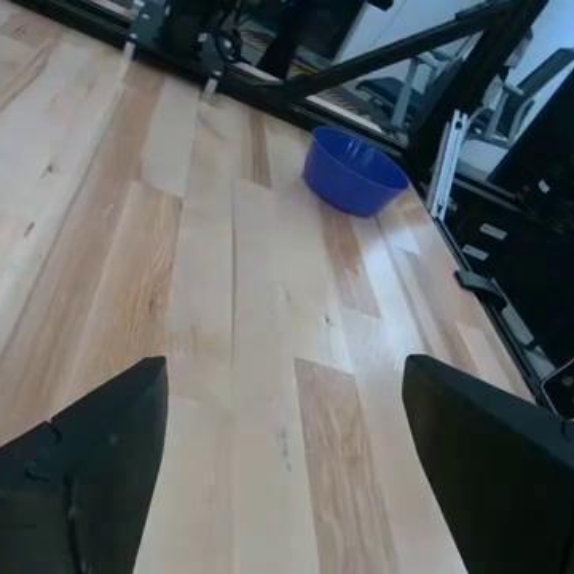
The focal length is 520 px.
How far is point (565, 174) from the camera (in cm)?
77.2
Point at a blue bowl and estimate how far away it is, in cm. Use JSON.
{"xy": [356, 177], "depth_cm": 52.5}
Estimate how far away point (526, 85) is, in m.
3.164
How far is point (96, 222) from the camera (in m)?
0.357
